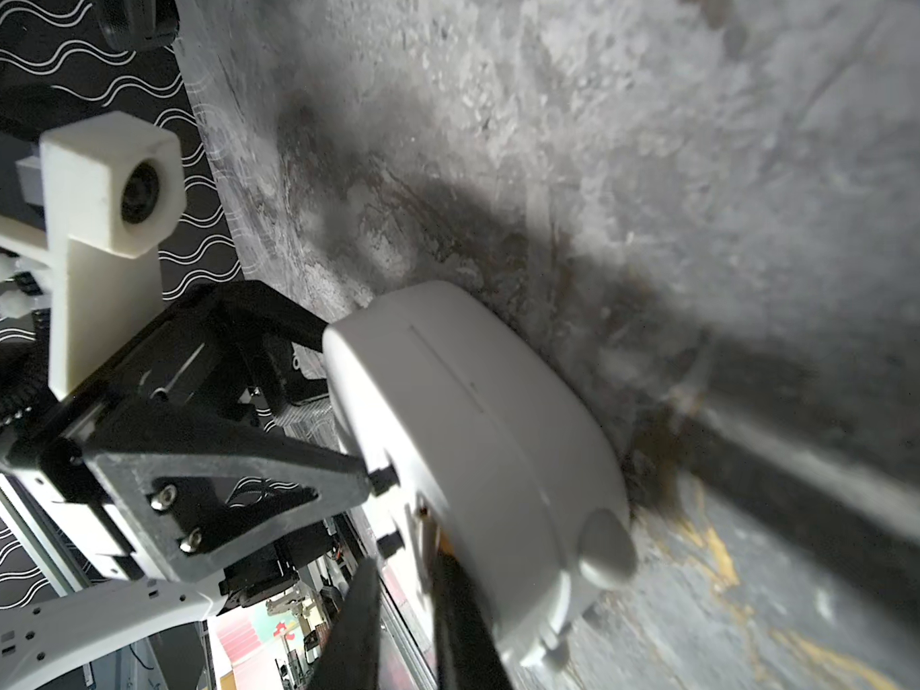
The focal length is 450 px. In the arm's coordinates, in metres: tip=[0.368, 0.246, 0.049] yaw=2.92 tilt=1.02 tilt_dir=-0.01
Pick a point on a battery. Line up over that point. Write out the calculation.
Battery: at (430, 530)
Where the gripper would land: (572, 479)
Offset right in the picture ~ -0.004 m
Offset up in the picture ~ 0.008 m (as if seen from straight overhead; perspective puts the point's pixel below the landing spot)
Picture right, in the arm's axes = (cos(yaw), sin(yaw)) = (cos(2.92), sin(2.92)) = (-0.976, 0.220)
Picture up, in the arm's axes = (-sin(yaw), cos(yaw)) = (-0.220, -0.976)
Move = offset right * picture right + offset up * picture up = -0.004 * (-0.976, 0.220) + 0.008 * (-0.220, -0.976) = (0.002, -0.009) m
Target = tip + move = (0.368, 0.246) + (0.002, -0.009) = (0.370, 0.237) m
Length of the move = sqrt(0.002**2 + (-0.009)**2) = 0.009 m
Already lined up (within 0.02 m)? 0.009 < 0.02, so yes
